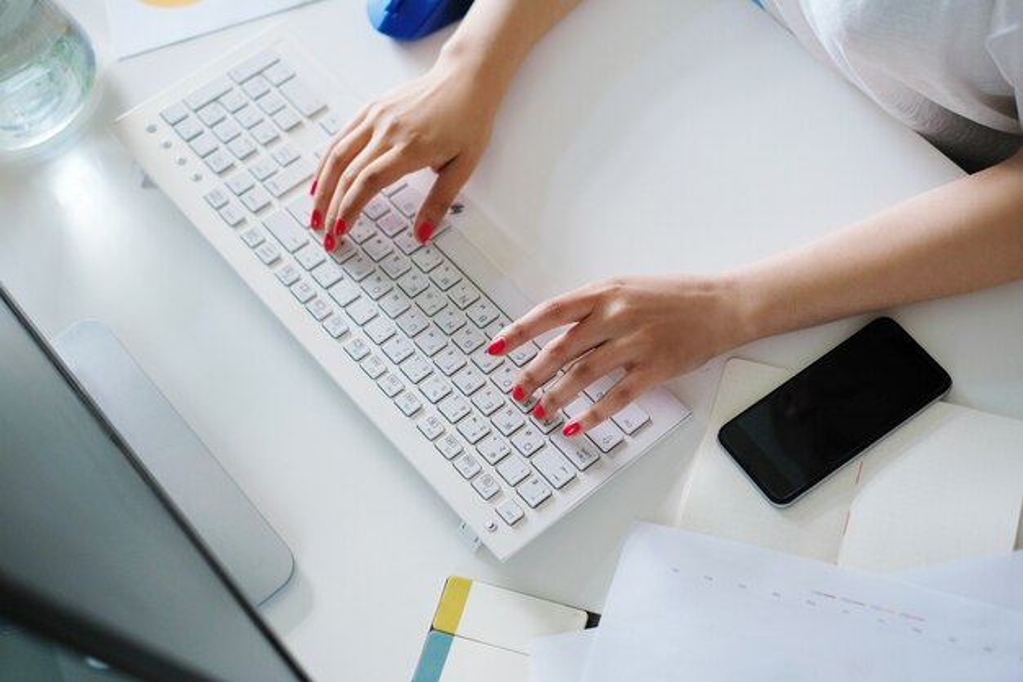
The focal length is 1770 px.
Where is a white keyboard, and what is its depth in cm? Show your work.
Pixel: (381, 296)
Opposite edges: (175, 85), (577, 502)
Apparent size = √((577 − 175)² + (502 − 85)²) = 579 px
Actual size ≈ 38.8 cm
Distance = focal length × actual size / apparent size = 1770 × 38.8 / 579 = 118.6 cm
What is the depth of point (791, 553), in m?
1.08
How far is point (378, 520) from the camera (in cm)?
112.6
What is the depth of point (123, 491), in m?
0.92
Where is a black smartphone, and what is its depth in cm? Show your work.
Pixel: (834, 411)
Opposite edges: (742, 468), (924, 350)
Apparent size = √((924 − 742)² + (468 − 350)²) = 217 px
Actual size ≈ 13.7 cm
Distance = focal length × actual size / apparent size = 1770 × 13.7 / 217 = 111.7 cm
